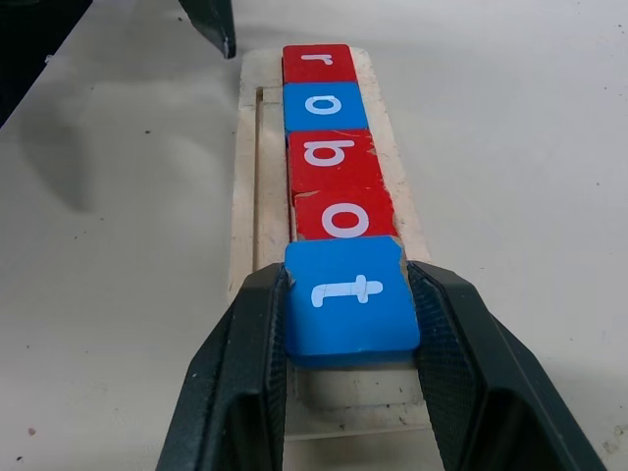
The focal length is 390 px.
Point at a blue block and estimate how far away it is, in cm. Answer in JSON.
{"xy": [349, 316], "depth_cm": 8.7}
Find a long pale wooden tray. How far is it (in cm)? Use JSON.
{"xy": [332, 402], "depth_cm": 9.1}
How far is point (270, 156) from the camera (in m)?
0.137
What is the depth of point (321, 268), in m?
0.096
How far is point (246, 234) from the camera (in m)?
0.117
